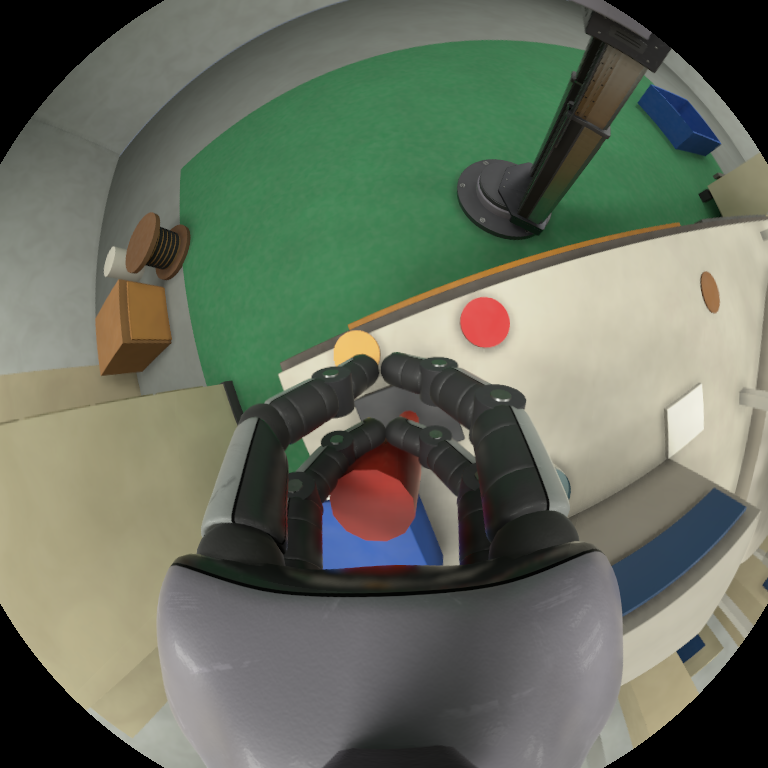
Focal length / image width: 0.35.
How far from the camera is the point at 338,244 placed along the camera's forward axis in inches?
45.85

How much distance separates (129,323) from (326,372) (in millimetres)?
1919

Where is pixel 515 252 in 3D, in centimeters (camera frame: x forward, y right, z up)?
(101.5, 60.2, 60.2)

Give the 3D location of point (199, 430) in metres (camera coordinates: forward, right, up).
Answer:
(1.030, -0.865, -0.218)

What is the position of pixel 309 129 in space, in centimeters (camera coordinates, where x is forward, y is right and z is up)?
(111.4, -48.2, 164.6)

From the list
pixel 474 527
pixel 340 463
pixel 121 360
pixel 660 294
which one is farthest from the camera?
pixel 121 360

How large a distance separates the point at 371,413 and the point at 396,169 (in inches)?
54.51

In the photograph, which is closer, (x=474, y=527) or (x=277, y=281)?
(x=474, y=527)

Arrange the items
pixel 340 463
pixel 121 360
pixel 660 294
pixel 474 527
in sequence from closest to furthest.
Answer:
pixel 474 527, pixel 340 463, pixel 660 294, pixel 121 360

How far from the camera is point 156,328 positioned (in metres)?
1.32

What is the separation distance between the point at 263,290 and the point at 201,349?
23.09 inches

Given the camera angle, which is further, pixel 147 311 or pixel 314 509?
pixel 147 311

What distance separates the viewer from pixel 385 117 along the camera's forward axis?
1.03 m

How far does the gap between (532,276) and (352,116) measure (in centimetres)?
176.6

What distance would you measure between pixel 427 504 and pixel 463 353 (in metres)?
0.20

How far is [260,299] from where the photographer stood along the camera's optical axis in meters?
1.27

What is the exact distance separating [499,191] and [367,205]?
63.5 centimetres

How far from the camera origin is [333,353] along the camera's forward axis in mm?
331

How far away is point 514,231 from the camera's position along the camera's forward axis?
968 millimetres

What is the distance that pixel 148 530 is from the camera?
58.7 cm

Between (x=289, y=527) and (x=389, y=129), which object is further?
(x=389, y=129)

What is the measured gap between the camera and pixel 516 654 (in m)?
0.02

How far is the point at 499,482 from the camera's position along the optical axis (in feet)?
0.17
